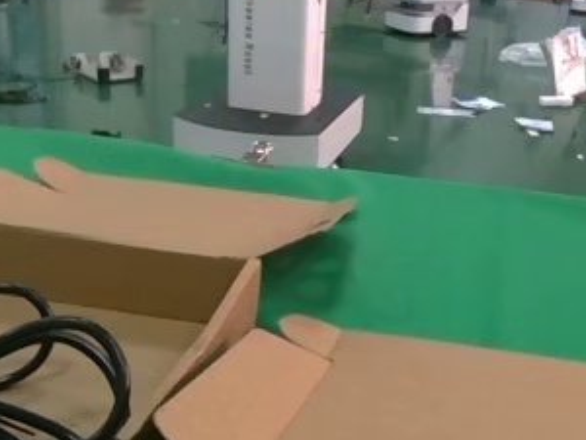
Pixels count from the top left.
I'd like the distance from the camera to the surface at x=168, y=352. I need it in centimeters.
roughly 49.6 centimeters

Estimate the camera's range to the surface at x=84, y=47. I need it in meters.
roughly 4.888 meters

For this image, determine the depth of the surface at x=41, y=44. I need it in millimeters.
roughly 4950 millimeters

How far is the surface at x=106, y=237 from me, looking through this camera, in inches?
roughly 20.9 inches

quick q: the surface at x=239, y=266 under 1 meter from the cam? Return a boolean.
true

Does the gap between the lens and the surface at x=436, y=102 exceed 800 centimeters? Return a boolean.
false

